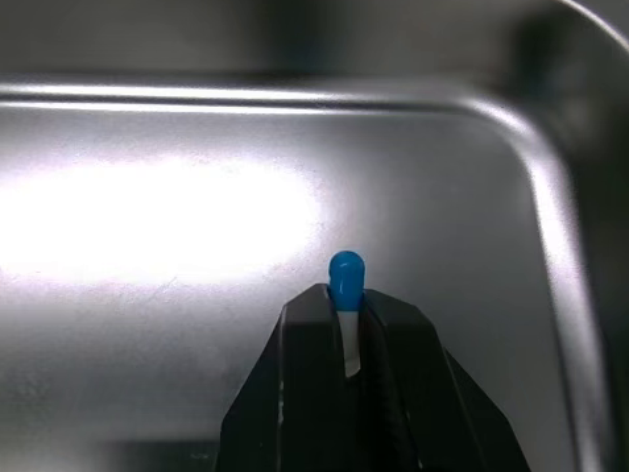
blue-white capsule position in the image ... x=346, y=272
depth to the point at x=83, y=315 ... 10.0 cm
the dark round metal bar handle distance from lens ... dark round metal bar handle not found
